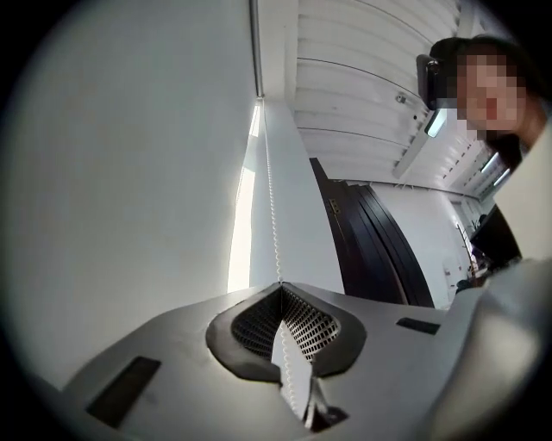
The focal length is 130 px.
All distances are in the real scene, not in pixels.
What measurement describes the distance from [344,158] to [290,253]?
1944mm

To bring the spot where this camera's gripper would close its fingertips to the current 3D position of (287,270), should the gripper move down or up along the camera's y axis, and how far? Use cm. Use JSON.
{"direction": "down", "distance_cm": 3.0}

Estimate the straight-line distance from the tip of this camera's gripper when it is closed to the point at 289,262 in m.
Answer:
0.111

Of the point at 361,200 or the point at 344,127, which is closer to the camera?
the point at 361,200

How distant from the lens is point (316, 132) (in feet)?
4.533

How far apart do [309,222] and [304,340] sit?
0.210 m

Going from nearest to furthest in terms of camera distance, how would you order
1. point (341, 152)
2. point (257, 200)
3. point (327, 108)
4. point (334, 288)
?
point (334, 288)
point (257, 200)
point (327, 108)
point (341, 152)

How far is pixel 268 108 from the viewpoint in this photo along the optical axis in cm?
67.8

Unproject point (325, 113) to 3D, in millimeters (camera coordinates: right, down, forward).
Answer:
(527, -1215, 1175)

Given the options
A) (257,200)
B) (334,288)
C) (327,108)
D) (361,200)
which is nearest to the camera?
(334,288)

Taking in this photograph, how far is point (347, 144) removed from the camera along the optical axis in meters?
1.469

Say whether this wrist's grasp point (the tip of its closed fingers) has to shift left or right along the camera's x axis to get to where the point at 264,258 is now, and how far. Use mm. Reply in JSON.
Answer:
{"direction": "left", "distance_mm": 33}

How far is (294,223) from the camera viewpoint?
0.854ft

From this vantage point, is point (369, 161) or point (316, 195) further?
point (369, 161)

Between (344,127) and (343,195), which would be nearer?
(343,195)

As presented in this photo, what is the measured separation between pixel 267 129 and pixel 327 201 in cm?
41.2

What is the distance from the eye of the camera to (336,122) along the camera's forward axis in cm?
125.5

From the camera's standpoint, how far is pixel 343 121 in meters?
1.235

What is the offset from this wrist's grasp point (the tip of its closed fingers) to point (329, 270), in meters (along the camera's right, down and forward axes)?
(0.081, 0.033, 0.101)

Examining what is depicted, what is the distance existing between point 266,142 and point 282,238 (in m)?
0.377

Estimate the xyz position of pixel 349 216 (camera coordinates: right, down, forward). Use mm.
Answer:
(273, -16, 465)

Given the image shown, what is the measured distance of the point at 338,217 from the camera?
1.095 ft

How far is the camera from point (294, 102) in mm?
1075

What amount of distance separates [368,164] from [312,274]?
220.5 centimetres

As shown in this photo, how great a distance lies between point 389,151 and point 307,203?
2.205m

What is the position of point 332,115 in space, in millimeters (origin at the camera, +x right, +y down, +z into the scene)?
(616, -1208, 1193)

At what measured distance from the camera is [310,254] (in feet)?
0.743
